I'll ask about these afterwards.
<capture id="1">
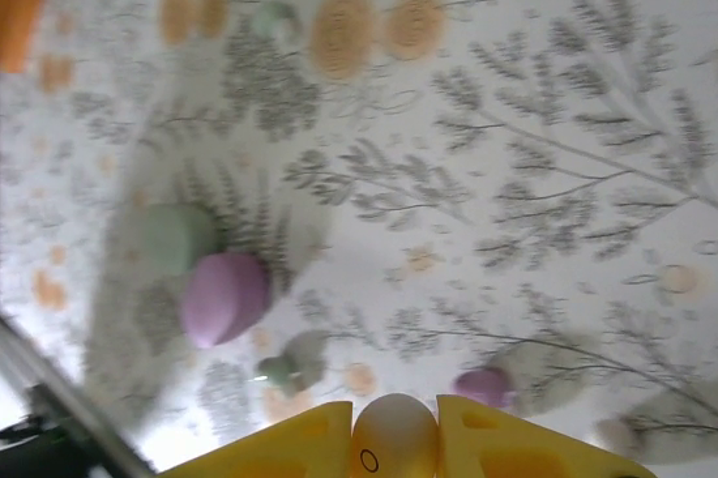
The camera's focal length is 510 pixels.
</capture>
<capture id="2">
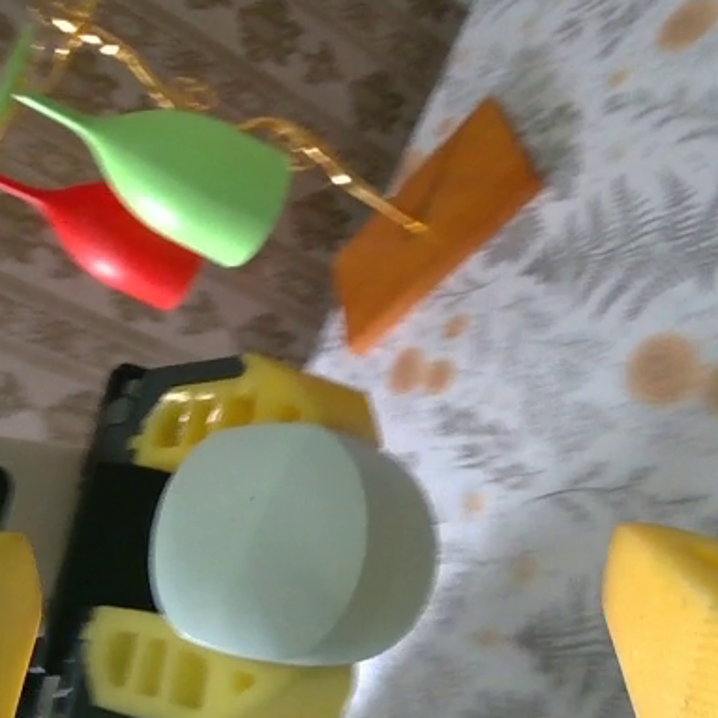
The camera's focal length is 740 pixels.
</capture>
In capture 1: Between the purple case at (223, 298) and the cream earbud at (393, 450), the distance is 8 inches.
